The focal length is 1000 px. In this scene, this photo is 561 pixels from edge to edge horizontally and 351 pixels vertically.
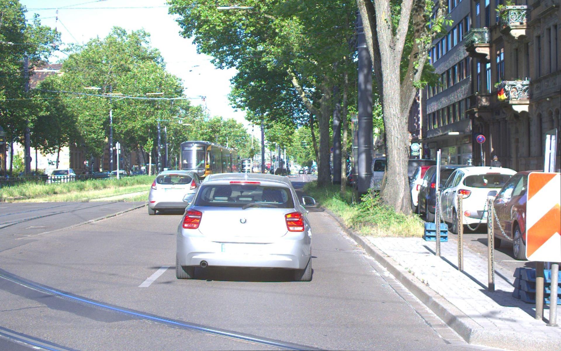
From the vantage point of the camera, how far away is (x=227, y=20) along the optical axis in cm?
4867

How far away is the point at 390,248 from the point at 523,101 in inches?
1345

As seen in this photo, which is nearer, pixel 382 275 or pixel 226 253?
pixel 226 253

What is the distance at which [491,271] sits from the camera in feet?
45.2

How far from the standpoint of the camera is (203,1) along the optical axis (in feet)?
164

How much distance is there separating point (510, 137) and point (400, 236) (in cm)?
3872

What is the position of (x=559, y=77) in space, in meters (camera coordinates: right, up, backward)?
(12.67, 4.22, -45.08)

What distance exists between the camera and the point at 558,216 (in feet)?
28.1

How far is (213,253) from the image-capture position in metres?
12.0

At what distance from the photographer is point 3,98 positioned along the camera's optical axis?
7777 cm

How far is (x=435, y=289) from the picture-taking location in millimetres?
11120

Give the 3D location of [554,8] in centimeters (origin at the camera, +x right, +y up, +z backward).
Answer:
(1269, 746, -4609)

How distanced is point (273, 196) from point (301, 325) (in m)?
3.41

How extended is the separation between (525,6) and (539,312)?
140ft

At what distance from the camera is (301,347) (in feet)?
26.9

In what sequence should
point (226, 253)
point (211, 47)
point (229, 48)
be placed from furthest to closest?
point (211, 47) > point (229, 48) > point (226, 253)

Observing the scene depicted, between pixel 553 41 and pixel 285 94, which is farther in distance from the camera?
pixel 285 94

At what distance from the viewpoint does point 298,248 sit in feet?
39.4

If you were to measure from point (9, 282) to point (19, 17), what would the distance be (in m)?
61.4

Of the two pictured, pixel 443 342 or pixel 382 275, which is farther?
pixel 382 275

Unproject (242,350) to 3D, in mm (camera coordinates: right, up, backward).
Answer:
(-287, -1404, -7928)

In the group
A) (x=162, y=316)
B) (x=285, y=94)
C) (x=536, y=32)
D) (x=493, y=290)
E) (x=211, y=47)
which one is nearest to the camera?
(x=162, y=316)

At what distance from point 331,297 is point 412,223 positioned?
33.6 feet
